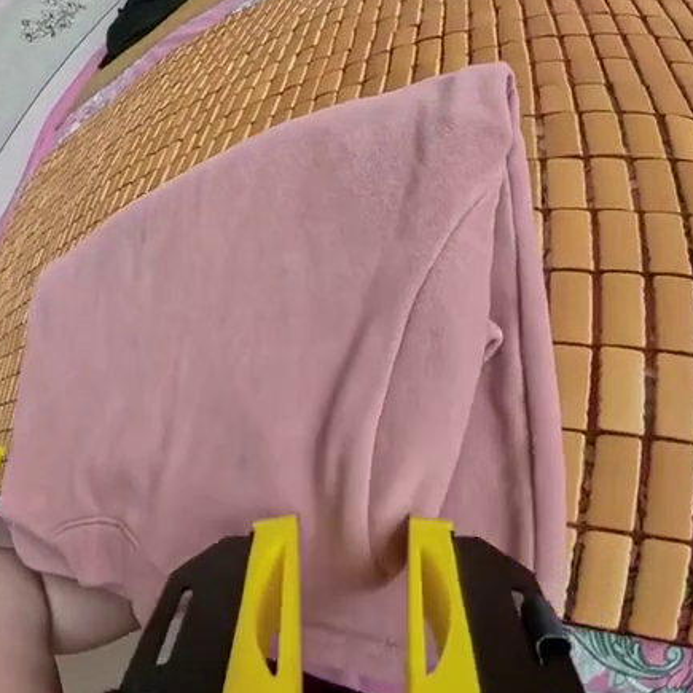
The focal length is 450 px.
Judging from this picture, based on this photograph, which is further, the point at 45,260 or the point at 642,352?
the point at 45,260

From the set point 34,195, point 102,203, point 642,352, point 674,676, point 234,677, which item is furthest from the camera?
point 34,195

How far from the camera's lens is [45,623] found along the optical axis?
32.4 cm

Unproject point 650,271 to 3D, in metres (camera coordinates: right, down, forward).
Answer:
(0.125, -0.041, 0.169)

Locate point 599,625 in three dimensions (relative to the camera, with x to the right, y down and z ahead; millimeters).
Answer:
(92, 90, 120)

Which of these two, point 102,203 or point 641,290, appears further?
point 102,203

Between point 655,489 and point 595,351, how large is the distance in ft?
0.19

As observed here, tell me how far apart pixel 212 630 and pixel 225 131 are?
0.44 metres

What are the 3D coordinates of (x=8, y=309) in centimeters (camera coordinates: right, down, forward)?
(-49.9, -9.7, 58.3)

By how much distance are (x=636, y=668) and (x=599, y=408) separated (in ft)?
0.32

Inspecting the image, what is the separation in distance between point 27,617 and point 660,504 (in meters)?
0.49

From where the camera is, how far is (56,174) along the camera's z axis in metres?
0.75

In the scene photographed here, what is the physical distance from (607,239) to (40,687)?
0.50m

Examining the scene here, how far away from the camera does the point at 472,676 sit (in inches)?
2.29

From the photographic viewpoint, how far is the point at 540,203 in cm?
20.6

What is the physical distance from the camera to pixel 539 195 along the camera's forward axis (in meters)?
0.21

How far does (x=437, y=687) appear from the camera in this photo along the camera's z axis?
56 mm

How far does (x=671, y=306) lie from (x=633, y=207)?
54 millimetres

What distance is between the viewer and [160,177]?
1.453 ft

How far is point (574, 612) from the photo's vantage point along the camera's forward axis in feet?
0.41

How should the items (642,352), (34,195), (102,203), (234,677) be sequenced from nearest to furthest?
1. (234,677)
2. (642,352)
3. (102,203)
4. (34,195)

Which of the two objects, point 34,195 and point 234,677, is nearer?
point 234,677

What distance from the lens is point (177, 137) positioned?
0.47m
